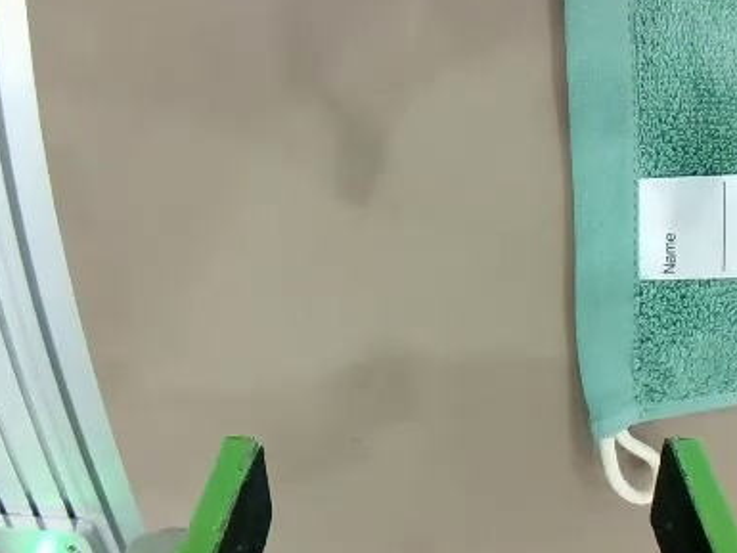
closest to lens, the spot at (x=464, y=312) or the spot at (x=326, y=517):
The spot at (x=464, y=312)
camera range to the spot at (x=579, y=464):
22.0 cm
the spot at (x=286, y=27) depth from viewpoint:
17.5 cm
the spot at (x=703, y=66) z-depth:
17.0 cm
range to the spot at (x=485, y=402):
21.2 cm
depth to the spot at (x=35, y=228):
34.9 cm
